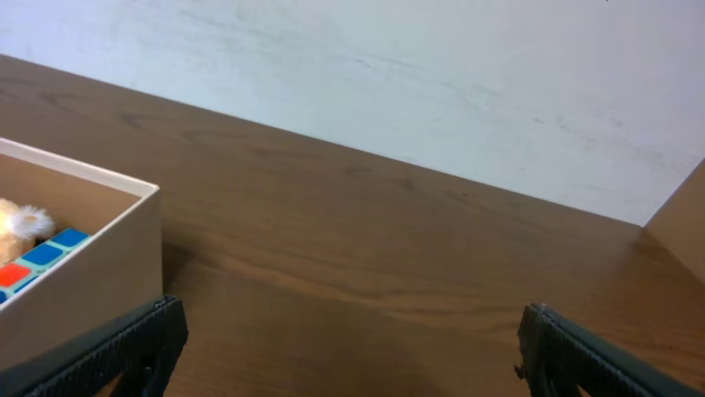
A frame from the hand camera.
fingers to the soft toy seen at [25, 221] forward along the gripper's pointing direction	12.9 centimeters
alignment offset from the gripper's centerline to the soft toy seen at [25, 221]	21.1 centimeters to the left and 3.8 centimeters down
